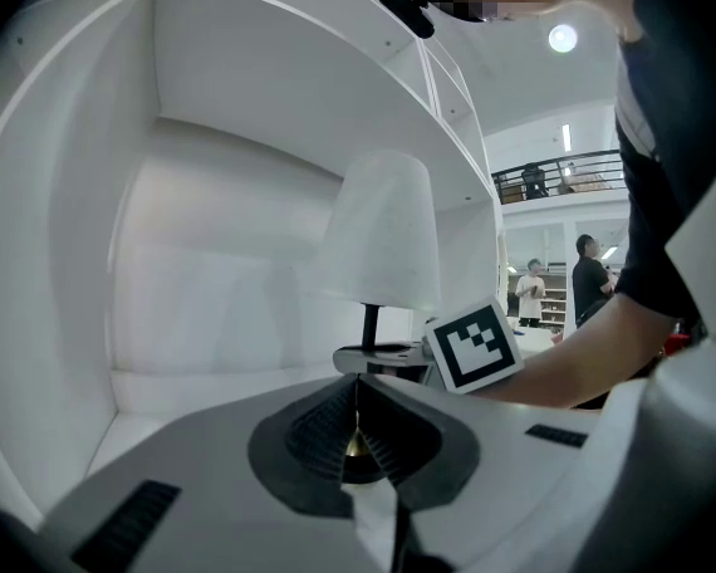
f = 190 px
Which is farther away in this picture, pixel (195, 194) or pixel (455, 385)?
pixel (195, 194)
If I drew a straight line from the smooth curved white alcove wall near (202, 234) to pixel (422, 362), how long would it be? Answer in inches.
around 14 inches
Need depth of the smooth curved white alcove wall near (202, 234) from the camera. Answer in inches.
around 10 inches
Out of pixel (422, 362) and pixel (484, 243), which one is the farther away?
pixel (484, 243)
I want to know how far pixel (484, 243) is from pixel (482, 382). Answer in inches.
around 16 inches
